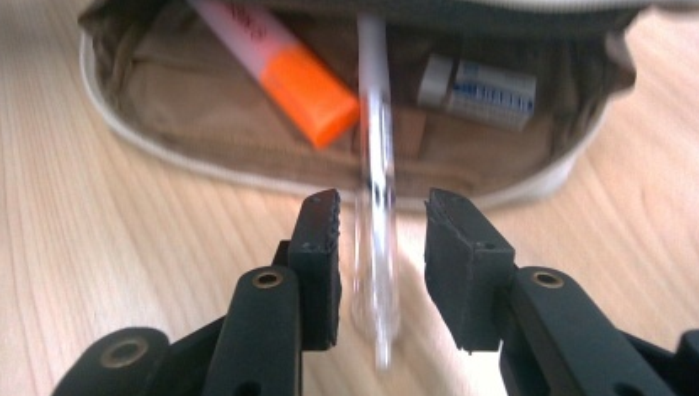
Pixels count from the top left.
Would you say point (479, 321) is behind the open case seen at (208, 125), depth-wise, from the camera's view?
no

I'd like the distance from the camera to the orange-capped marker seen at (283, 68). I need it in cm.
approximately 14.0 cm

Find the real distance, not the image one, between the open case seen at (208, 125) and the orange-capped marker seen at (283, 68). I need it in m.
approximately 0.045 m

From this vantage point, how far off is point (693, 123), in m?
approximately 0.151 m

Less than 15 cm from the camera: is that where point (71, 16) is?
no

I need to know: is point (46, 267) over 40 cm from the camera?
no

